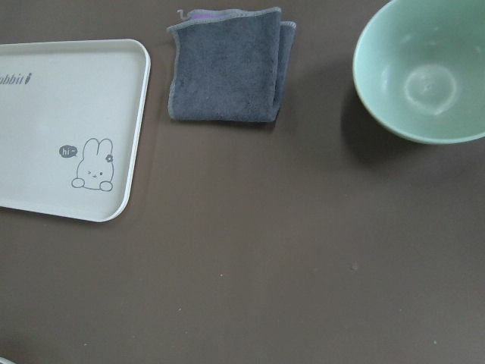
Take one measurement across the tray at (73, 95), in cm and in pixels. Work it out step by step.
Real size ≈ 23.2 cm
Edge pixels: (75, 41), (75, 218)
Size in pixels = 218 − 41 = 177 px
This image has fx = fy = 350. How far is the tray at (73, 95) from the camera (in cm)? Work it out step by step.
Distance = focal length × real size / size in pixels = 350 × 23.2 / 177 = 45.9 cm
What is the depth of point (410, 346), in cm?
29.8
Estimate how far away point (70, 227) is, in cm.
42.5
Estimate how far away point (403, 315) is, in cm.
30.3
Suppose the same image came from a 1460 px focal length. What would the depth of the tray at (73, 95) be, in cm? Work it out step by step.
Distance = focal length × real size / size in pixels = 1460 × 23.2 / 177 = 191.4 cm
